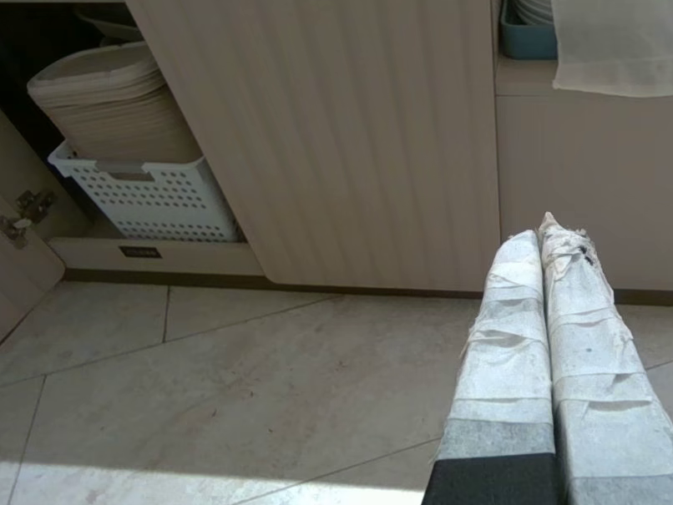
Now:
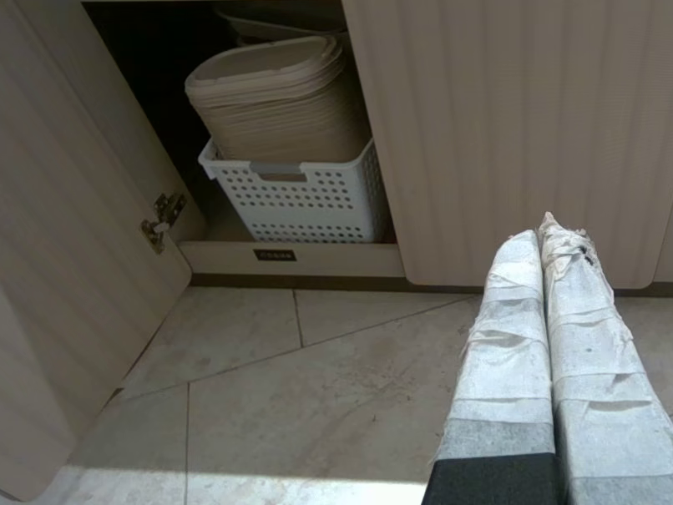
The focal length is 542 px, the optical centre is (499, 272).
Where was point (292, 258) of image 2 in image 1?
[157, 255]
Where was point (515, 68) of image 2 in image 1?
[311, 73]
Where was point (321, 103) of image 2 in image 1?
[158, 105]
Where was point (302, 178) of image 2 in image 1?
[150, 177]
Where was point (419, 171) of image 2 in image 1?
[249, 172]
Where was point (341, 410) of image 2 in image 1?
[185, 404]
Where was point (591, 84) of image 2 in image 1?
[387, 90]
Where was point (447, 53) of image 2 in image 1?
[242, 58]
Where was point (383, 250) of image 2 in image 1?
[242, 249]
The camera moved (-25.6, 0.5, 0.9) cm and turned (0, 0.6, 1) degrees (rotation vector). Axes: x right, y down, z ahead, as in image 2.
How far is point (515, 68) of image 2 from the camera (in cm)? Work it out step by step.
In image 1: (311, 73)
Lens distortion: small
With the camera's turn undone = (311, 73) rotated by (0, -0.6, -1) degrees = (301, 76)
Disparity in x = 301 - 515 = -214 px
Pixels from centre = 301 - 499 = -198 px
Depth = (focal length * move right - pixels from centre * move ahead) / disparity = (542 * (-25.6) - (-198) * 0.9) / (-214) = (-13875.2 - (-178.2)) / (-214) = -13697 / (-214) = 64.0 cm
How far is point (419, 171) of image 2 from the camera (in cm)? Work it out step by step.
In image 1: (249, 172)
Lens distortion: small
With the camera's turn undone = (249, 172) rotated by (0, -0.6, -1) degrees = (240, 176)
Disparity in x = 240 - 419 = -179 px
Pixels from centre = 240 - 499 = -259 px
Depth = (focal length * move right - pixels from centre * move ahead) / disparity = (542 * (-25.6) - (-259) * 0.9) / (-179) = (-13875.2 - (-233.1)) / (-179) = -13642.1 / (-179) = 76.2 cm
